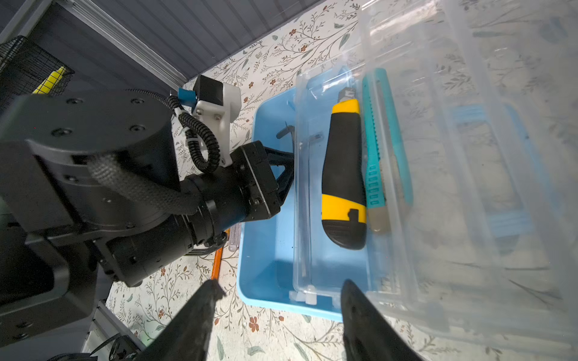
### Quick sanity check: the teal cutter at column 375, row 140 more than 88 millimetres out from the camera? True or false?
True.

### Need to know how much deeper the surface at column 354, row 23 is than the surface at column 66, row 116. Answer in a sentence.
That's about 277 millimetres.

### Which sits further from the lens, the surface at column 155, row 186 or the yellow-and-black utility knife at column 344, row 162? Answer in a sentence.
The yellow-and-black utility knife at column 344, row 162, it's more distant.

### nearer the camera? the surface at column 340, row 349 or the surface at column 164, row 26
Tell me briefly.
The surface at column 340, row 349.

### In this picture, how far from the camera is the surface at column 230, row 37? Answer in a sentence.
It's roughly 616 millimetres from the lens.

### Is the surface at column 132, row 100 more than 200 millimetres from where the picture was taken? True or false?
False.

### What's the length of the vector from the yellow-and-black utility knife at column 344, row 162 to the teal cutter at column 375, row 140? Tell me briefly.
Around 33 millimetres, point to point.

